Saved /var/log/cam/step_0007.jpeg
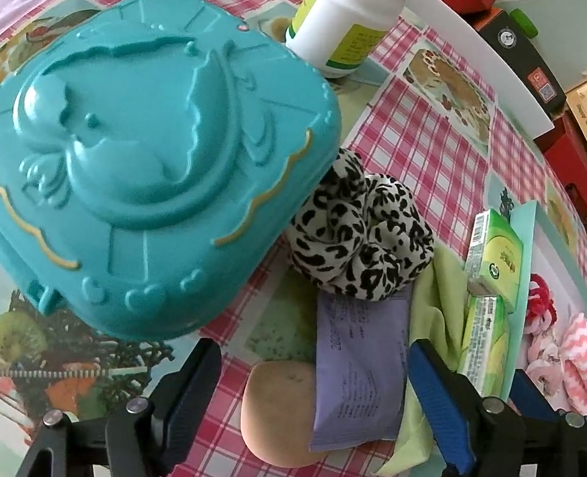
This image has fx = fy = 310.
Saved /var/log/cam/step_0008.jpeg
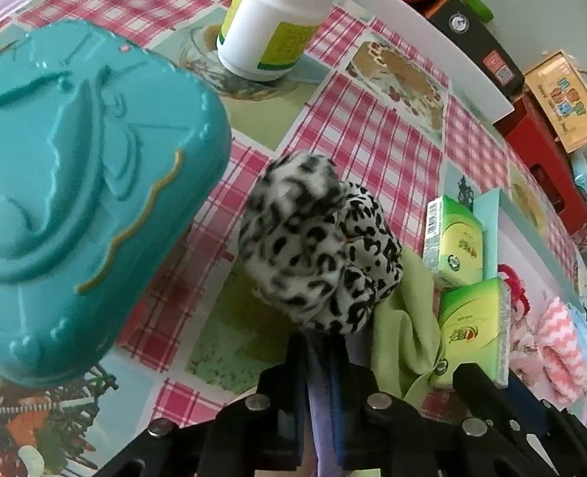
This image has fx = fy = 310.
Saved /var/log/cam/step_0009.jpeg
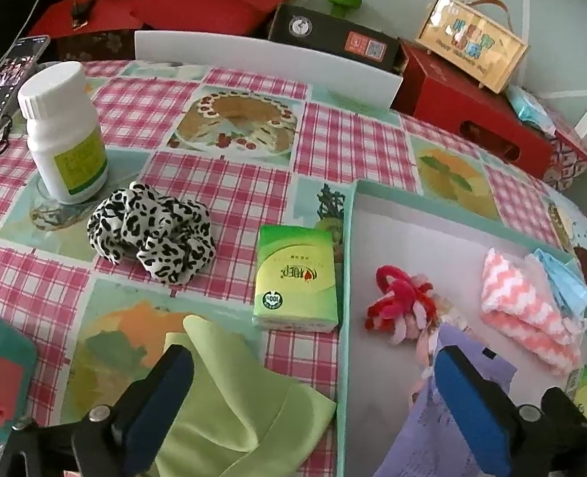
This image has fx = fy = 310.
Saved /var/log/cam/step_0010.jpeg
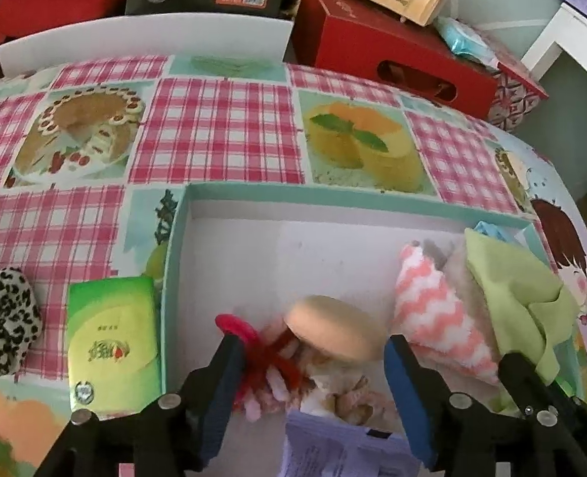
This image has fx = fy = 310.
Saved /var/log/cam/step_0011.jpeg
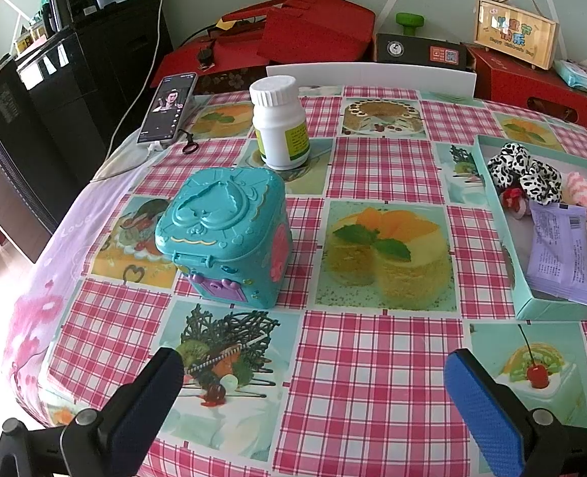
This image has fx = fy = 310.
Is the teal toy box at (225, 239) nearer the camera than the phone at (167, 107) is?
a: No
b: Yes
b: Yes
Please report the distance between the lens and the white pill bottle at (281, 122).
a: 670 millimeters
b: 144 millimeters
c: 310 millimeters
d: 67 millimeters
c: 310 millimeters
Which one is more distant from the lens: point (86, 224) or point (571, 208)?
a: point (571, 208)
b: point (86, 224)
b: point (86, 224)
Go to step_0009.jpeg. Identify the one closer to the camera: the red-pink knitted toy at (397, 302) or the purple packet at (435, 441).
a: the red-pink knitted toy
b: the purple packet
b: the purple packet
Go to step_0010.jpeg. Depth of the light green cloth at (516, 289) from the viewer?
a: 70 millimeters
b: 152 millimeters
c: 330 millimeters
b: 152 millimeters
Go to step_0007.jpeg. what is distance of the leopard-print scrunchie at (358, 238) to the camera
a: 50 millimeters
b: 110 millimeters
b: 110 millimeters
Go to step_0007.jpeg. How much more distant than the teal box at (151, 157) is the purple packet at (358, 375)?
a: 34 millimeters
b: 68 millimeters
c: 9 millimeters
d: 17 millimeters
b: 68 millimeters
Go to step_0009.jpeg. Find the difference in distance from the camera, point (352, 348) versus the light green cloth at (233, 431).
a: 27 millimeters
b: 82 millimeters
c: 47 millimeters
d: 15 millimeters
c: 47 millimeters
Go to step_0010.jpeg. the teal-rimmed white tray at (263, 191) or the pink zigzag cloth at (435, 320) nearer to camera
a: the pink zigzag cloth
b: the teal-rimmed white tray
a: the pink zigzag cloth
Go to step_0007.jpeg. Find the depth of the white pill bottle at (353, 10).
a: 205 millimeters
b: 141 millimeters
b: 141 millimeters
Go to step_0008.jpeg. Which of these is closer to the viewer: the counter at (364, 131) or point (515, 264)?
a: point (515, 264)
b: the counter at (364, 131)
b: the counter at (364, 131)
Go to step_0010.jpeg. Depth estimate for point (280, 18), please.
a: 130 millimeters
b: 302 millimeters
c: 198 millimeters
b: 302 millimeters
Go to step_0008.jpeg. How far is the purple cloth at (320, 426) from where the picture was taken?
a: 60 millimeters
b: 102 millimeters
b: 102 millimeters
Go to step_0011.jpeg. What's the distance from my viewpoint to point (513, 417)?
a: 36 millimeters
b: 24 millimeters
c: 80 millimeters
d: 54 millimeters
d: 54 millimeters
